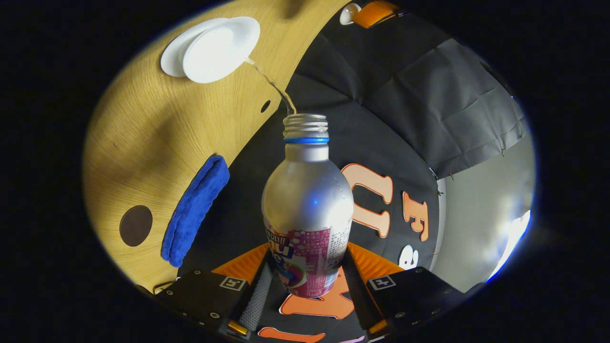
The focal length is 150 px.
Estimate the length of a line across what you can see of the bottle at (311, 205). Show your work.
Actual span ≈ 5.8 cm
Opposite edges: (261, 199), (353, 211)
Span in pixels = √((353 - 261)² + (211 - 199)²) = 93 px
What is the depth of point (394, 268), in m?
0.075
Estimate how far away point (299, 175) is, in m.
0.086
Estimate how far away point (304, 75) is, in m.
0.588
